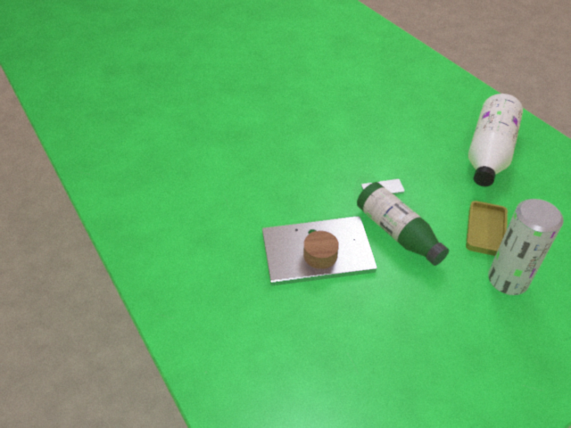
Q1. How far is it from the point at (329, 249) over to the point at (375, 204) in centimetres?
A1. 10.3

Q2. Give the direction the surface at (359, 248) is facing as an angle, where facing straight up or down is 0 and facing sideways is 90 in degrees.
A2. 0

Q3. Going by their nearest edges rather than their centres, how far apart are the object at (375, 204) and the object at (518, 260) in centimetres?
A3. 5.7

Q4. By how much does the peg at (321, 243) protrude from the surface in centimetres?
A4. 2.4

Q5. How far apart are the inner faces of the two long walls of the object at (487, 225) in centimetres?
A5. 4.6

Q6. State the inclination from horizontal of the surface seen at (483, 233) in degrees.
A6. 0

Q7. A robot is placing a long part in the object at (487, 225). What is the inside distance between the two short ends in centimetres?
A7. 8.4

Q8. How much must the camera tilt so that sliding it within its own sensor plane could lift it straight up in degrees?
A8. 47

